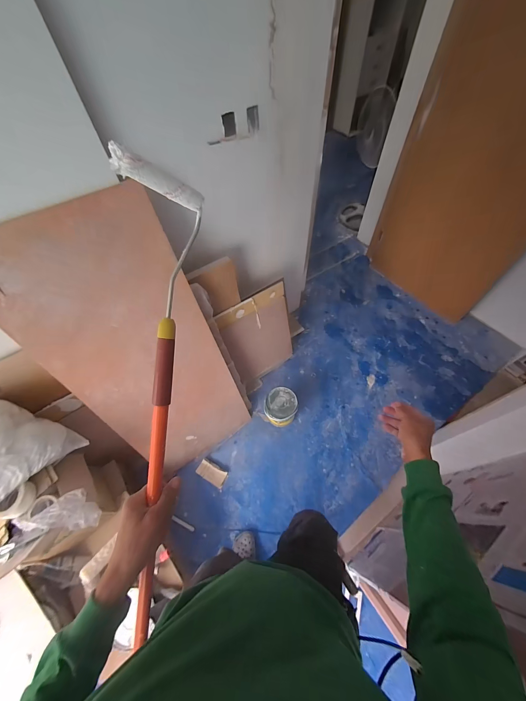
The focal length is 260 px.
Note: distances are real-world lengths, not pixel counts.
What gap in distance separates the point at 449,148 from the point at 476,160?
157mm

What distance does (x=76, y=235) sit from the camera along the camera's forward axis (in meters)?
0.741

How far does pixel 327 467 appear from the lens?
1342mm

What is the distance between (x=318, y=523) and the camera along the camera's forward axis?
2.251 feet

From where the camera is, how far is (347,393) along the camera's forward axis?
1.527 m

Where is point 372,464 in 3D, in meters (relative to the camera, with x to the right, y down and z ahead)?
(0.570, 0.593, 1.348)

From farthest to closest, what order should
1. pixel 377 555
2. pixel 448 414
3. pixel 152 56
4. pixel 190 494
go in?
pixel 448 414, pixel 190 494, pixel 377 555, pixel 152 56

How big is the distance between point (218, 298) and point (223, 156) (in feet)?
1.722

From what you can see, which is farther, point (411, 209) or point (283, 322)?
point (411, 209)

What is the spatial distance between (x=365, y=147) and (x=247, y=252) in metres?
1.571

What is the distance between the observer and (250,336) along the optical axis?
1.392m

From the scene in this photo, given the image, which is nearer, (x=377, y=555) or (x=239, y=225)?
(x=377, y=555)

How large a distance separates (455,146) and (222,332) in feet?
5.103

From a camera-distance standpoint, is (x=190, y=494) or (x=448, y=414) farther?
(x=448, y=414)

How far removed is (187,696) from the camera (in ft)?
0.779

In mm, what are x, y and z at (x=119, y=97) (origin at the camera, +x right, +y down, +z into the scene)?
(-348, -615, 628)

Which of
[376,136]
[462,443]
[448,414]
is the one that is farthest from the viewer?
[376,136]

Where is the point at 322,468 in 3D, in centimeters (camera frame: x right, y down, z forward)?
(30.7, 61.2, 133.9)

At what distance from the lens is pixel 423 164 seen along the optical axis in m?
1.502

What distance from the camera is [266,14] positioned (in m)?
0.724

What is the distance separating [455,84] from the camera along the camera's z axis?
4.078 feet

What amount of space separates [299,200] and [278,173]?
0.182m

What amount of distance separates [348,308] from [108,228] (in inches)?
60.24
